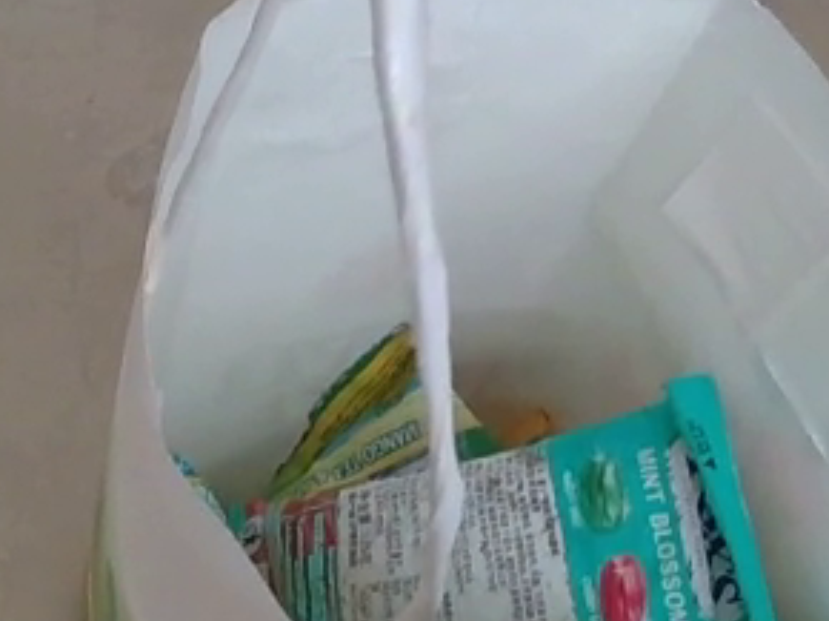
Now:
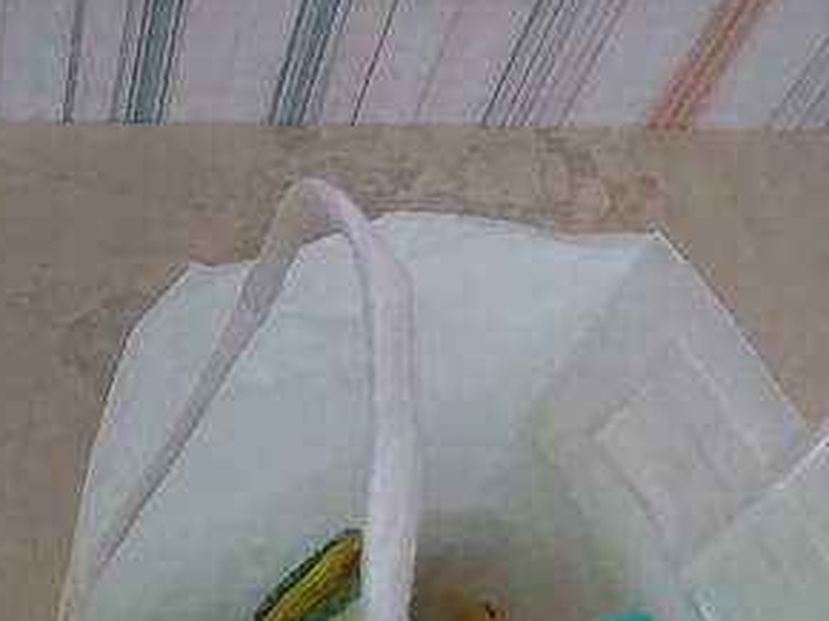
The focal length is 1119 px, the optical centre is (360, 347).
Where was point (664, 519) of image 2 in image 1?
[733, 281]
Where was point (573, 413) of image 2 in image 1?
[638, 187]
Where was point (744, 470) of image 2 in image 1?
[820, 216]
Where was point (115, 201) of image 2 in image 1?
[160, 41]
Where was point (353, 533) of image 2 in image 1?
[409, 328]
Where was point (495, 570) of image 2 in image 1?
[551, 370]
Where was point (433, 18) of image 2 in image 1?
out of view
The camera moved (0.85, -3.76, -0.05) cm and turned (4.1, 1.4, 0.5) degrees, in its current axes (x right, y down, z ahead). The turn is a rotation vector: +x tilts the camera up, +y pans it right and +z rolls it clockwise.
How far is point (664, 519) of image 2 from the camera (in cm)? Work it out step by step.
Same point in image 1: (733, 281)
Lens distortion: small
Corrected for the turn = (733, 281) rotated by (-4.1, -1.4, -0.5) degrees = (702, 358)
Parallax in y = 358 - 519 = -161 px
Pixels from centre = 358 - 347 = 11 px
Depth = (focal length × move down - pixels from centre × move ahead) / parallax = (1119 × (-3.76) - 11 × (-0.05)) / (-161) = (-4207.44 - (-0.55)) / (-161) = -4206.89 / (-161) = 26.1 cm
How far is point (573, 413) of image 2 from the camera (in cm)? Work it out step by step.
Same point in image 1: (638, 187)
Lens distortion: small
Corrected for the turn = (638, 187) rotated by (-4.1, -1.4, -0.5) degrees = (606, 266)
Parallax in y = 266 - 413 = -147 px
Pixels from centre = 266 - 347 = -81 px
Depth = (focal length × move down - pixels from centre × move ahead) / parallax = (1119 × (-3.76) - (-81) × (-0.05)) / (-147) = (-4207.44 - 4.05) / (-147) = -4211.49 / (-147) = 28.6 cm
